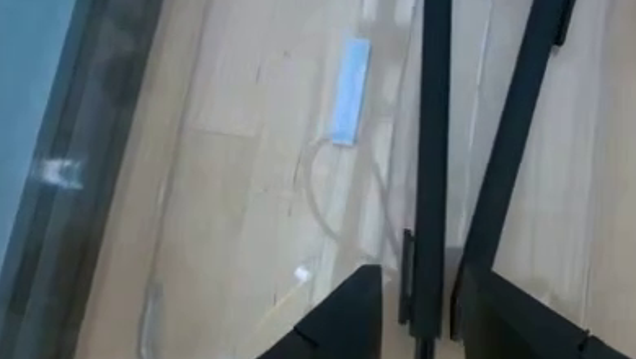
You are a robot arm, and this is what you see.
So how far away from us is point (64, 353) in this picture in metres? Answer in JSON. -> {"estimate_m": 0.195}
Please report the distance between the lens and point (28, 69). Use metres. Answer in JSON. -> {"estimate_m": 0.217}
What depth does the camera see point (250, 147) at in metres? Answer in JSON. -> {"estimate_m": 0.198}
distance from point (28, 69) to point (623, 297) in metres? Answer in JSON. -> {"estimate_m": 0.231}
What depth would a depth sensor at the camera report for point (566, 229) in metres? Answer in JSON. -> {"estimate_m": 0.166}
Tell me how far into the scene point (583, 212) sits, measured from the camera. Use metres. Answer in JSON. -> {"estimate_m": 0.166}
